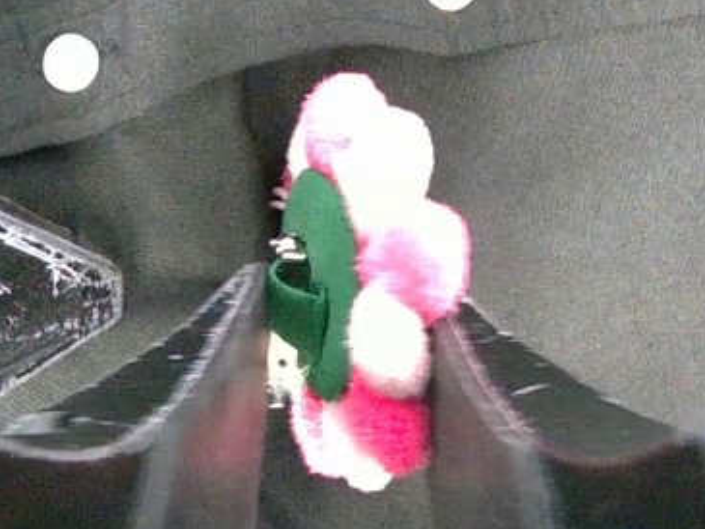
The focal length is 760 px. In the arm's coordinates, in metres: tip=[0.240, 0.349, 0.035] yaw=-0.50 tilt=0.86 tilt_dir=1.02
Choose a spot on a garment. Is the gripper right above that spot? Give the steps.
Garment: pixel (692, 118)
Spot straight below the gripper: (340, 284)
Offset right in the picture: about 0.083 m
Offset up in the picture: about 0.034 m
Picture right, in the arm's axes = (cos(yaw), sin(yaw)) = (cos(-0.50), sin(-0.50)) = (0.878, -0.479)
Picture up, in the arm's axes = (-sin(yaw), cos(yaw)) = (0.479, 0.878)
Move = offset right * picture right + offset up * picture up = 0.083 * (0.878, -0.479) + 0.034 * (0.479, 0.878) = (0.089, -0.010) m
New position = tip + move = (0.240, 0.349) + (0.089, -0.010) = (0.329, 0.339) m
Length of the move = sqrt(0.089^2 + (-0.010)^2) = 0.090 m
Lined up (within 0.02 m)? 0.090 >= 0.02, so no
